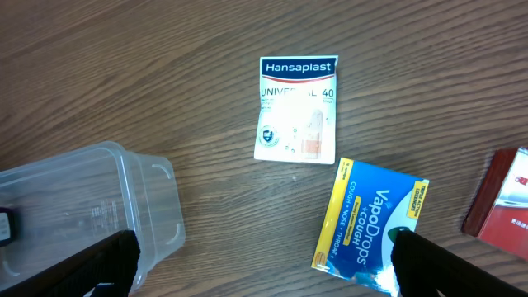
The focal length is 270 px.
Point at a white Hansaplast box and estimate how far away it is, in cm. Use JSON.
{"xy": [297, 108], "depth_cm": 25.9}
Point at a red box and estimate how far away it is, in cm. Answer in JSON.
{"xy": [503, 207], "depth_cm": 22.4}
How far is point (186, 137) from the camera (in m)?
0.329
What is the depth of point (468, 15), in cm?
26.8
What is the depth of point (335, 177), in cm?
28.5
